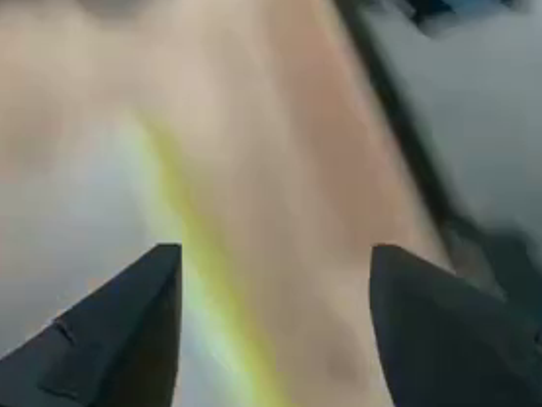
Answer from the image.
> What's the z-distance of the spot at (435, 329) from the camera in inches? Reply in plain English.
The spot at (435, 329) has a depth from the camera of 3.3 in.
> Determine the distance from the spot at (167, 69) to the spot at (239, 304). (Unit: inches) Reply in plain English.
Measured in 3D, the distance from the spot at (167, 69) to the spot at (239, 304) is 8.1 in.
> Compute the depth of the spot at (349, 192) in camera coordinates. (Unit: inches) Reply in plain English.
Seen from the camera, the spot at (349, 192) lies at a depth of 14.5 in.
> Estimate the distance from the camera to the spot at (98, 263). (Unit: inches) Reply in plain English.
Relative to the camera, the spot at (98, 263) sits at a depth of 14.5 in.
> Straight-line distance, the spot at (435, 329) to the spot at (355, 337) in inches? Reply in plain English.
The spot at (435, 329) and the spot at (355, 337) sit about 9.4 in from each other.
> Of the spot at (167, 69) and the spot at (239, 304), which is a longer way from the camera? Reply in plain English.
Between the spot at (167, 69) and the spot at (239, 304), the more distant from the lens is the spot at (167, 69).
